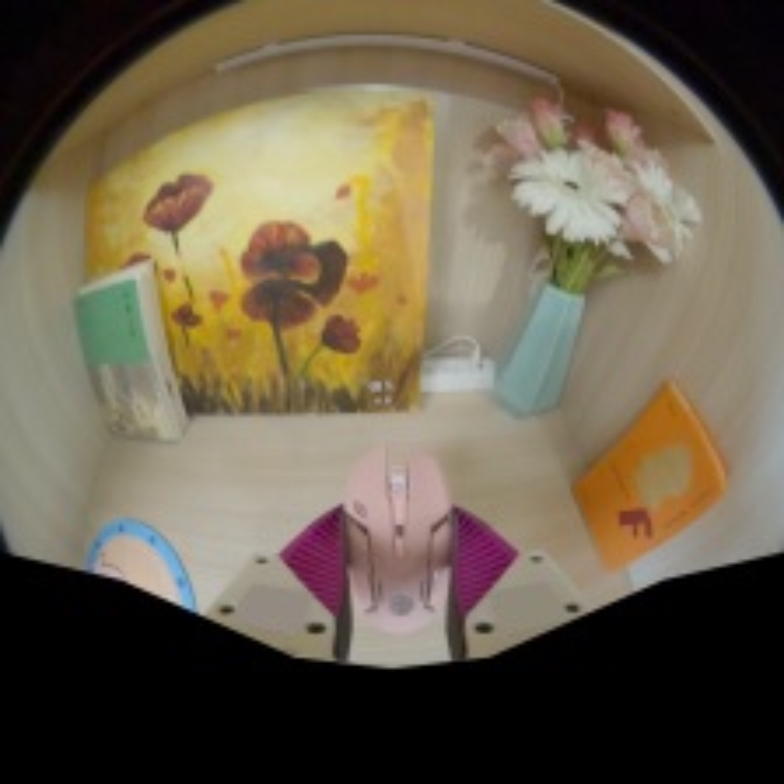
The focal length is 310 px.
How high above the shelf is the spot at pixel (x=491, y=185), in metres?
0.289

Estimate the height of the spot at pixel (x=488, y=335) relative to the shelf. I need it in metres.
0.058

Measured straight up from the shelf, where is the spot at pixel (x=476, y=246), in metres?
0.198

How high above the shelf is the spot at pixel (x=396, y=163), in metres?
0.304

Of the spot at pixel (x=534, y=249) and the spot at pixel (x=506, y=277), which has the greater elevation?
spot at pixel (x=534, y=249)

